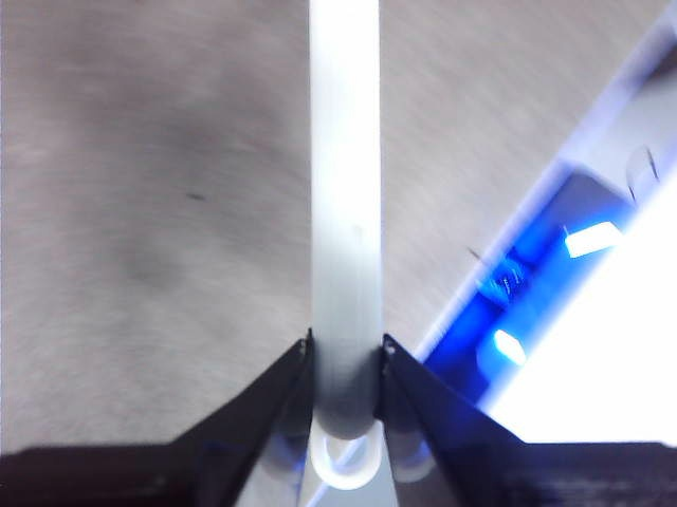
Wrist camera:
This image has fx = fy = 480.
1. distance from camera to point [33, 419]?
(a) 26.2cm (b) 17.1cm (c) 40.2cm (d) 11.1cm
a
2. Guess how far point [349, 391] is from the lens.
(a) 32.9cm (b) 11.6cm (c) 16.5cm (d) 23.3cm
b
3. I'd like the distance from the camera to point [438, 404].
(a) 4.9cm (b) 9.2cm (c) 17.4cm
b
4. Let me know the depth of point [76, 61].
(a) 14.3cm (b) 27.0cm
b
